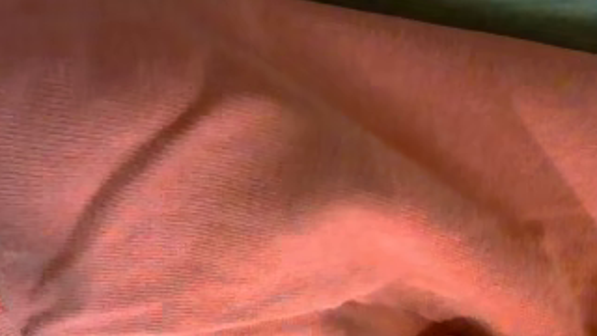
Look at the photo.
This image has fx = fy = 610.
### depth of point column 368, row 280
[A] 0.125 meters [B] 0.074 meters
[A]

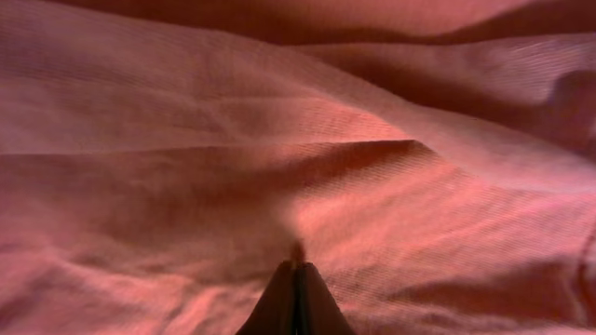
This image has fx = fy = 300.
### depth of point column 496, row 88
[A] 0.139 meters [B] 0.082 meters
[B]

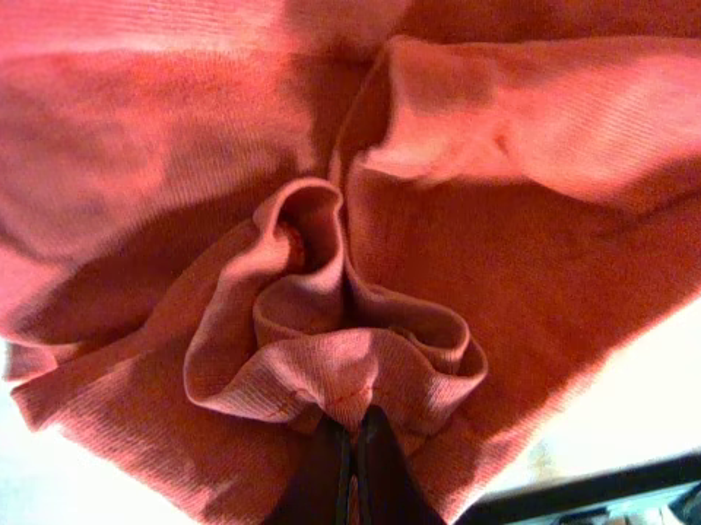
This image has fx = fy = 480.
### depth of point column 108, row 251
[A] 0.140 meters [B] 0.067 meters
[A]

